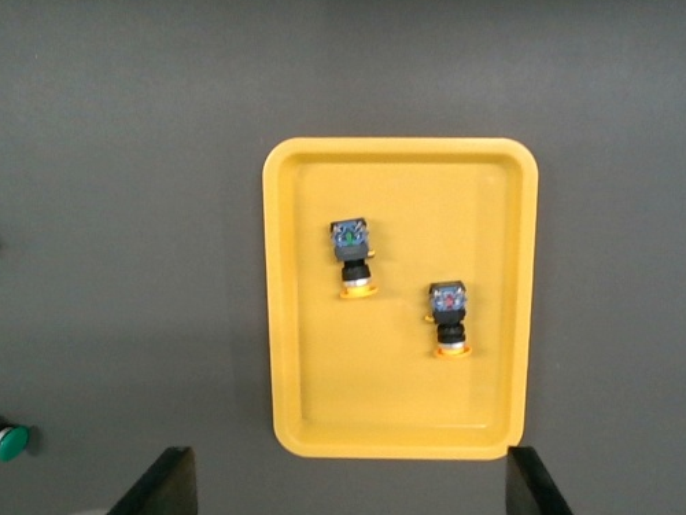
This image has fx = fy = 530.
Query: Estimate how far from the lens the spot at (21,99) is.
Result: 57.0cm.
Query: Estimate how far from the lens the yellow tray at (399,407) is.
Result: 57.8cm.
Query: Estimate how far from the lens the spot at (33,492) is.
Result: 64.4cm.
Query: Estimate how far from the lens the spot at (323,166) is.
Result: 54.5cm.
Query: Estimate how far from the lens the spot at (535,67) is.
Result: 51.3cm.
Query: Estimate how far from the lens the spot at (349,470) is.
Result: 60.0cm.
